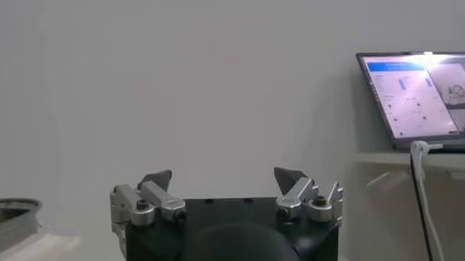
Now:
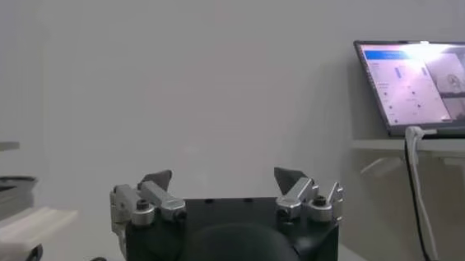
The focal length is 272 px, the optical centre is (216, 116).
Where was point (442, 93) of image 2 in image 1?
[448, 105]
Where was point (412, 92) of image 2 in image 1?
[417, 104]
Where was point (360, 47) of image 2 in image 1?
[363, 59]
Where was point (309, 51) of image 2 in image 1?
[311, 64]
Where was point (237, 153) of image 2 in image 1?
[241, 168]
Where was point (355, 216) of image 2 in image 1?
[362, 230]
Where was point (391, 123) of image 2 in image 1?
[396, 136]
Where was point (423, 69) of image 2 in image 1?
[427, 80]
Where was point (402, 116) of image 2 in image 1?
[408, 129]
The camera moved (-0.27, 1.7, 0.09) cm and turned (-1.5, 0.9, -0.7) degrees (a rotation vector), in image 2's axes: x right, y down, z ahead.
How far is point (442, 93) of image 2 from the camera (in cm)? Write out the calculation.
Same point in image 1: (448, 105)
Lens distortion: small
Without the rotation = (448, 105) rotated by (1.5, -0.9, 0.7) degrees = (441, 101)
Parallax in y = 101 - 93 = 8 px, too small to triangulate
Depth by eye ≈ 66.6 cm
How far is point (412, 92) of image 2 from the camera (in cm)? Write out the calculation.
Same point in image 1: (417, 104)
Lens distortion: small
Without the rotation = (417, 104) rotated by (1.5, -0.9, 0.7) degrees = (411, 99)
Parallax in y = 99 - 92 = 7 px, too small to triangulate
Depth by eye ≈ 65.4 cm
